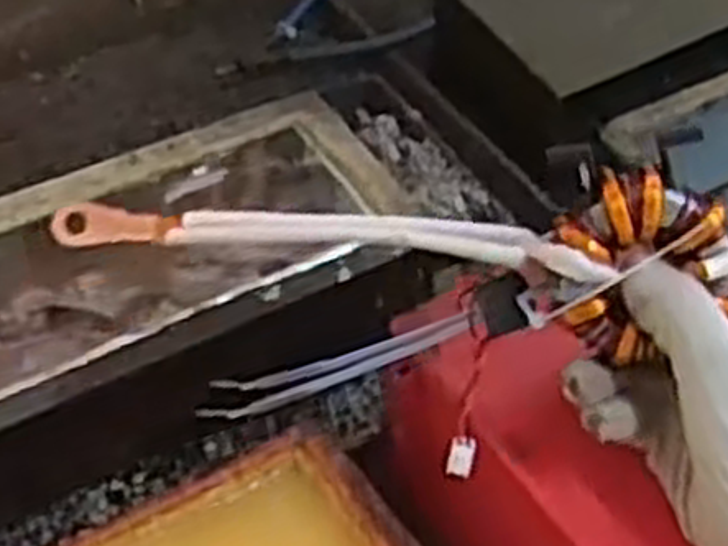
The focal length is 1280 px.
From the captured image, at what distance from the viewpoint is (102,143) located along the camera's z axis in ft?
2.737

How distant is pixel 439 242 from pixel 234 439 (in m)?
0.203

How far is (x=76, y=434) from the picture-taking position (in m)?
0.656

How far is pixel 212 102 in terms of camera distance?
2.865ft

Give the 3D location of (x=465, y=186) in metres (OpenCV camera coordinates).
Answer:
(0.056, -0.047, 0.697)

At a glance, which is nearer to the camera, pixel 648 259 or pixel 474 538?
pixel 648 259

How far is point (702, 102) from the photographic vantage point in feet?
2.578

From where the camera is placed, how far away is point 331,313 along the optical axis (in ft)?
2.202

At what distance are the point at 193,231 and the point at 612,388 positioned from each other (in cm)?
18.3

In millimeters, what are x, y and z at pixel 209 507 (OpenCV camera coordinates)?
(-67, 103, 577)

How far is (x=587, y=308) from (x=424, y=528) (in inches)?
6.26

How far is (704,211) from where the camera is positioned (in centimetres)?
49.4

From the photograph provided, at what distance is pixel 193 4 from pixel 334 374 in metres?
0.451

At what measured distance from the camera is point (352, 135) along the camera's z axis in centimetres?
71.6

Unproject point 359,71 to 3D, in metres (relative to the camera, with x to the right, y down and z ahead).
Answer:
(-0.003, -0.136, 0.868)

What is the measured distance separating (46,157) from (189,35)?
0.143m

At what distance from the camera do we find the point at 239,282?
65.1cm

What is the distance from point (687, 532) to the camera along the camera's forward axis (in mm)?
494

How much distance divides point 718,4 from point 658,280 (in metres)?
0.396
